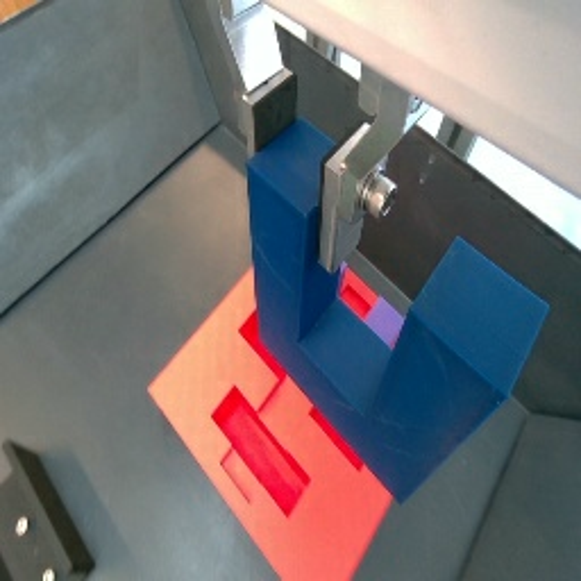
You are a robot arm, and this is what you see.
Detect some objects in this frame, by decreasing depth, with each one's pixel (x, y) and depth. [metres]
1. black metal bracket: [39, 539], 0.350 m
2. purple block: [382, 318], 0.336 m
3. red board with slots: [305, 498], 0.325 m

